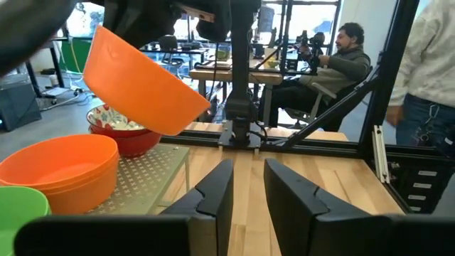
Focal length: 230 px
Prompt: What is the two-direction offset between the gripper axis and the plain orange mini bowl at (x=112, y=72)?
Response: 9.8 centimetres left and 3.8 centimetres up.

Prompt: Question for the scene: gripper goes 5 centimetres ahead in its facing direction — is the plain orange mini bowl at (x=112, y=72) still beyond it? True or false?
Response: True

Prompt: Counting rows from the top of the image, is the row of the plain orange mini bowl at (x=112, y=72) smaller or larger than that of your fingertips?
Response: Smaller.

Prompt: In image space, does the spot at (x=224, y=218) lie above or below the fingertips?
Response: Below.

